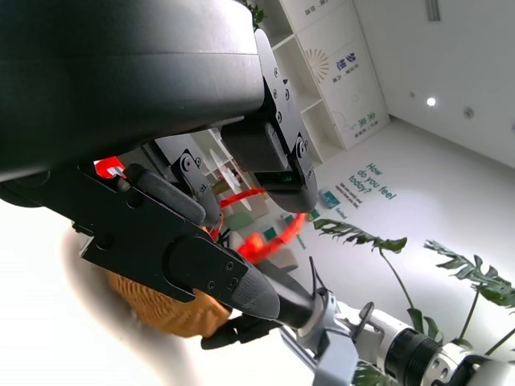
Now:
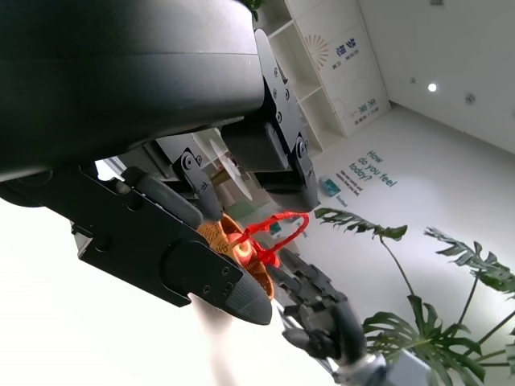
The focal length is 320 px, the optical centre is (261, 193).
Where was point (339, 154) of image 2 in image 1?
[338, 167]
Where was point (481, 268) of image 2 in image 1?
[482, 282]
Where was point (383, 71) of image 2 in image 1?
[382, 86]
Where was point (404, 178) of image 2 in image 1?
[403, 191]
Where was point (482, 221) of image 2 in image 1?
[482, 235]
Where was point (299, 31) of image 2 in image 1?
[300, 45]
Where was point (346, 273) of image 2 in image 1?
[345, 286]
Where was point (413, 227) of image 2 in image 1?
[412, 240]
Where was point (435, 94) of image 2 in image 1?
[434, 108]
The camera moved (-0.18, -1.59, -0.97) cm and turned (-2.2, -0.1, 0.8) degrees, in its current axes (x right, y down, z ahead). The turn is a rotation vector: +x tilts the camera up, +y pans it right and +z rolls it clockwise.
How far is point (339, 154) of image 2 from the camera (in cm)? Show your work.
In image 1: (338, 167)
Lens distortion: small
Without the rotation = (338, 167) rotated by (2.2, 0.1, -0.8) degrees = (338, 153)
Parallax in x = 338 - 339 = -1 px, too small to triangulate
Depth by eye ≈ 421.7 cm
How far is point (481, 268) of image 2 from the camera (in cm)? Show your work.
In image 1: (482, 282)
Lens distortion: small
Without the rotation = (482, 282) rotated by (2.2, 0.1, -0.8) degrees = (482, 266)
Parallax in y = 266 - 268 = -2 px, too small to triangulate
Depth by eye ≈ 187.9 cm
